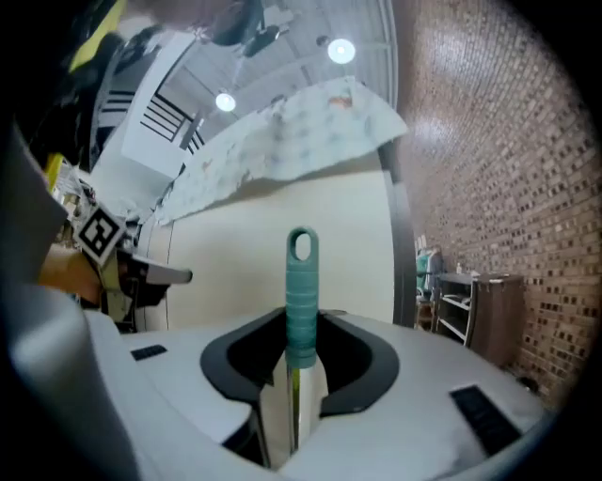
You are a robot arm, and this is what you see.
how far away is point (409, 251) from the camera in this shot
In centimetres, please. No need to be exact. about 20 centimetres
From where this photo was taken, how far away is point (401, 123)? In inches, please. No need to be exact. about 7 inches
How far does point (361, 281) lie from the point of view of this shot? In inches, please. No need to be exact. about 8 inches
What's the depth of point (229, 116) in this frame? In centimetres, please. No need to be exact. about 276 centimetres
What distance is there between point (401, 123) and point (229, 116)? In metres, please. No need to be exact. about 4.35 metres
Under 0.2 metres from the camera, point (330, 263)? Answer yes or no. no
